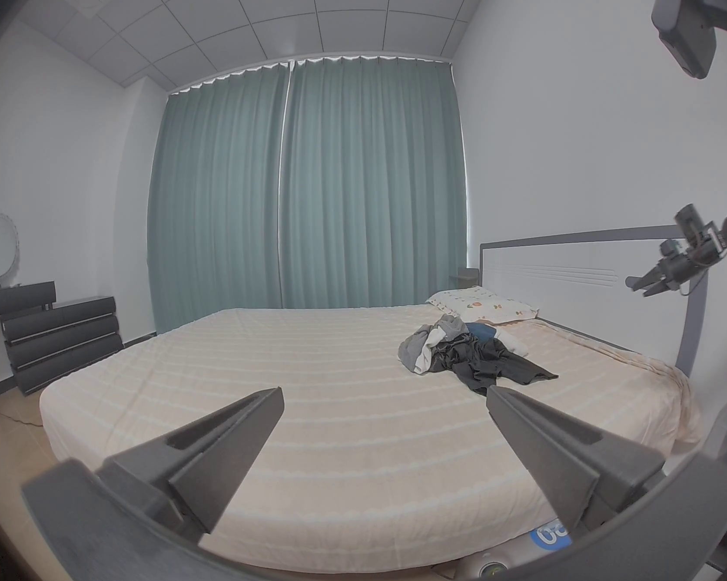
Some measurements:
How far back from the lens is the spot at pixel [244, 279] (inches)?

The spot at pixel [244, 279] sits about 78.5 inches away.

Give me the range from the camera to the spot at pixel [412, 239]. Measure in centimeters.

Close to 193.8 centimeters.

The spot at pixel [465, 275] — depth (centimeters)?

184.0 centimeters.

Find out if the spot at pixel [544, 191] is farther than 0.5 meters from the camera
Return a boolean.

true

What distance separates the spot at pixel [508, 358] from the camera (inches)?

24.9 inches, roughly.

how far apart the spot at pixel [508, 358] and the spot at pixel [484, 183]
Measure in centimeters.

145.6 centimeters or so.

